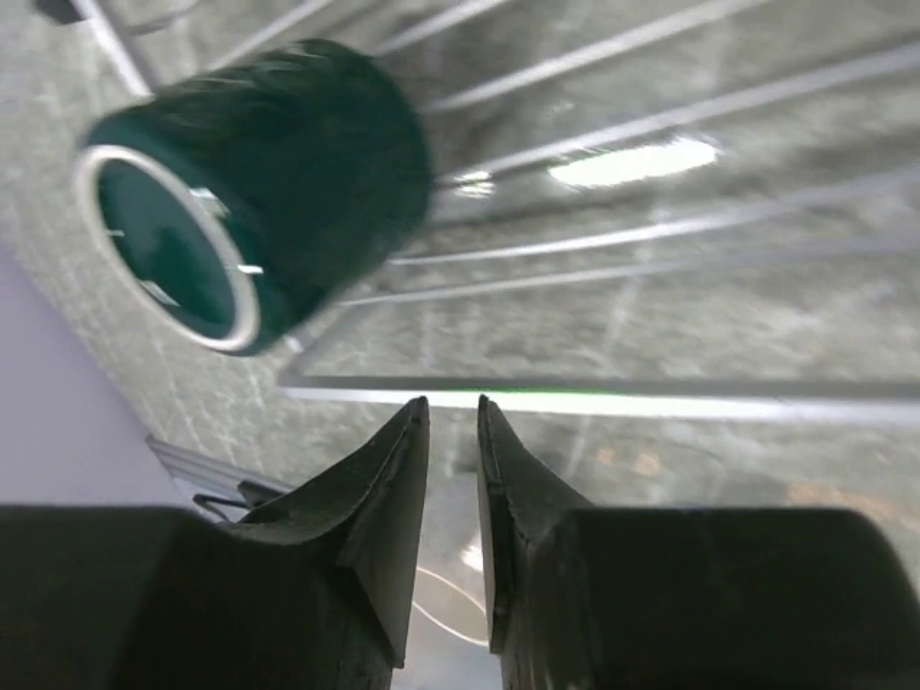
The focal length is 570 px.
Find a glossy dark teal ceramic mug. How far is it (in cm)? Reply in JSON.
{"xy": [247, 193], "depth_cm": 14.8}
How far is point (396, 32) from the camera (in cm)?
23.4
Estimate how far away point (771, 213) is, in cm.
20.4
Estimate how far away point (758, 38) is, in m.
0.17
